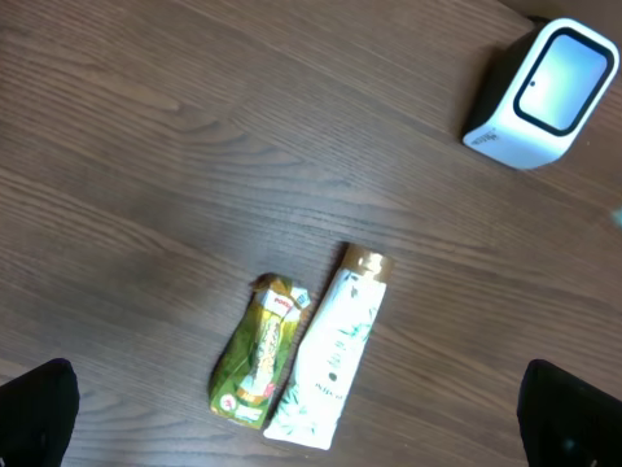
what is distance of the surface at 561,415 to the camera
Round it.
roughly 8 cm
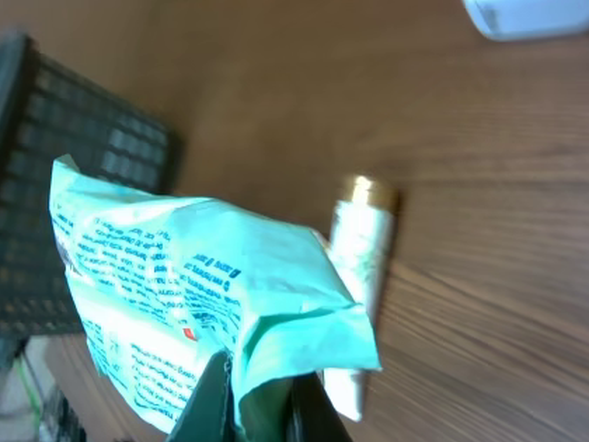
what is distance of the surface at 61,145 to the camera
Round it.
roughly 56 cm
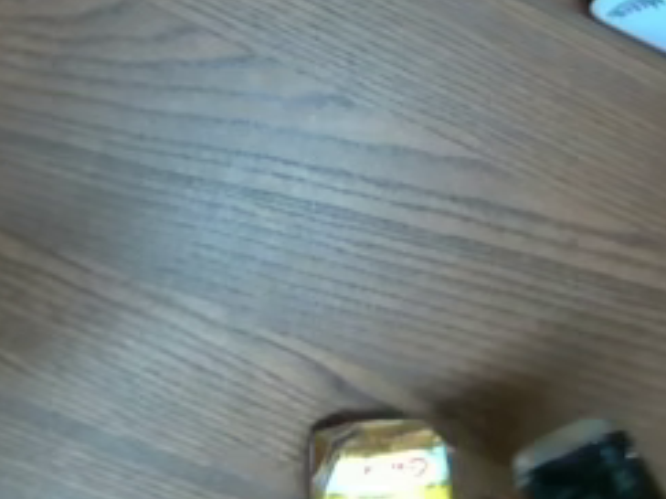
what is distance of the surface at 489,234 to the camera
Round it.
roughly 46 cm
